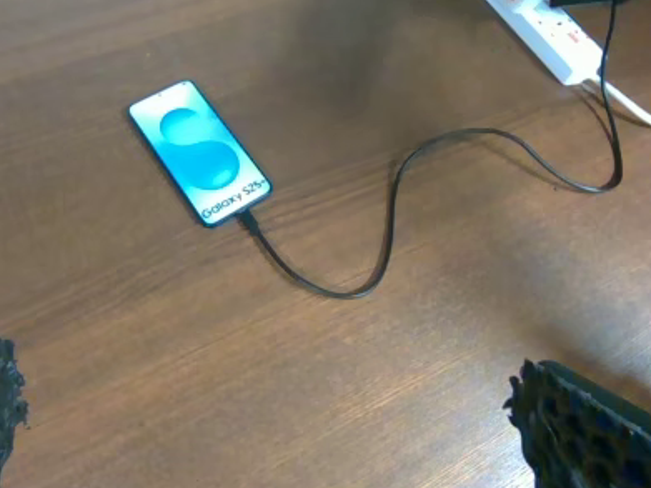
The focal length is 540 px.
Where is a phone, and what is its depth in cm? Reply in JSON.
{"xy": [215, 174], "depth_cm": 51.7}
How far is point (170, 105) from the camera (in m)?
0.55
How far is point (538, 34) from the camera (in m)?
0.64
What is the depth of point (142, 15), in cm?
61.4
